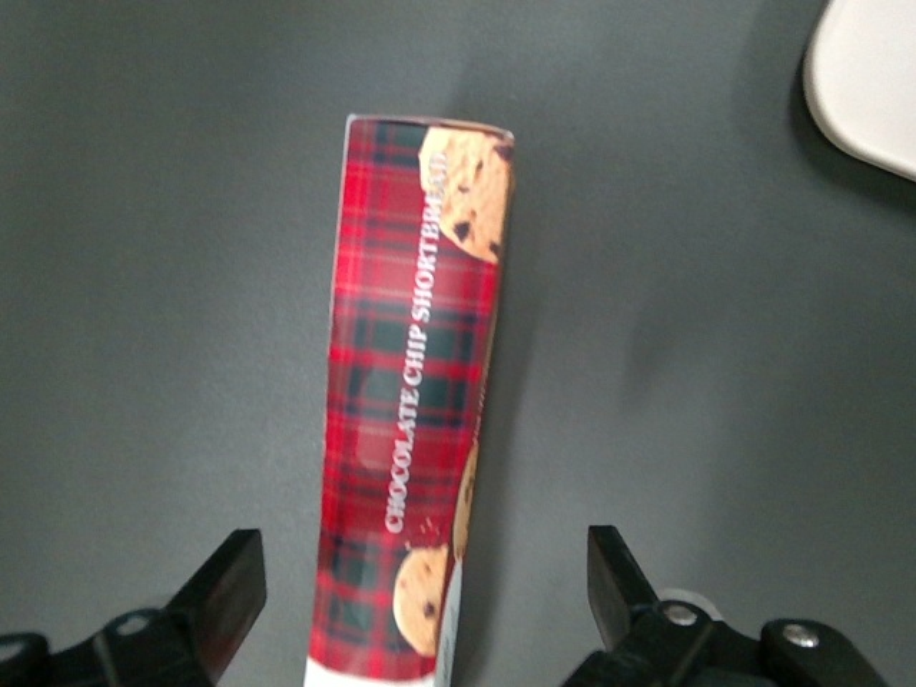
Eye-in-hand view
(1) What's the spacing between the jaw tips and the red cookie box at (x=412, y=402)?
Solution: 4.7 centimeters
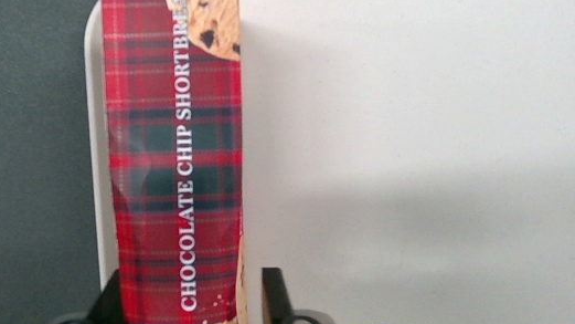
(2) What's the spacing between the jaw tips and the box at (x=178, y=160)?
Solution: 6.8 centimeters
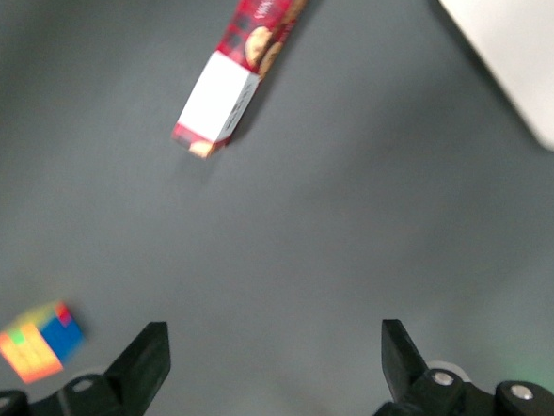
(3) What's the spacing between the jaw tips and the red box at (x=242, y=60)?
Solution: 26.7 centimeters
